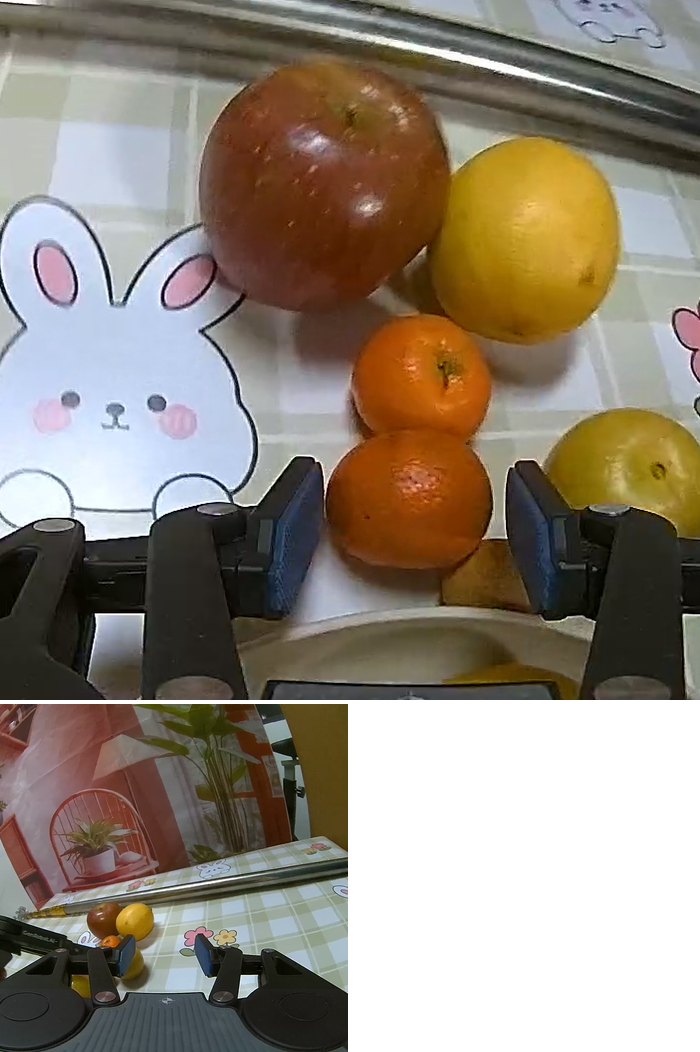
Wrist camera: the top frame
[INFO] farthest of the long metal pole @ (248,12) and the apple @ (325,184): long metal pole
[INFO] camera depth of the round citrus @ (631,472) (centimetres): 15.9
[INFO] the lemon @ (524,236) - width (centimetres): 4.6
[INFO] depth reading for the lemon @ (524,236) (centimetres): 17.7
